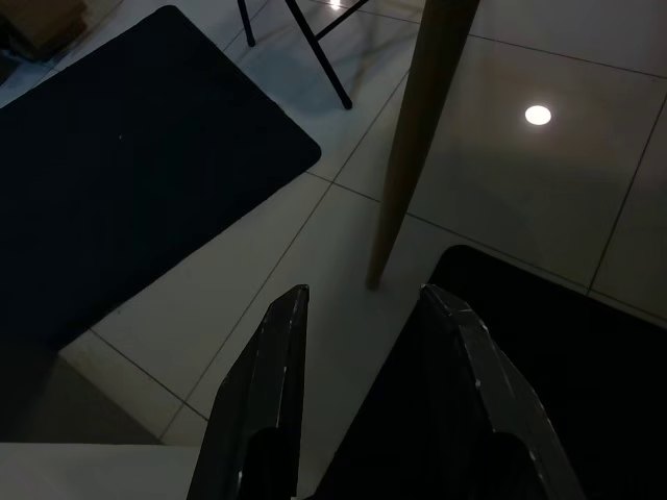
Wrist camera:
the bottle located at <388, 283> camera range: bottle not found
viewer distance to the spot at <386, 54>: 104 cm
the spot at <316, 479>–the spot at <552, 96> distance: 93 cm
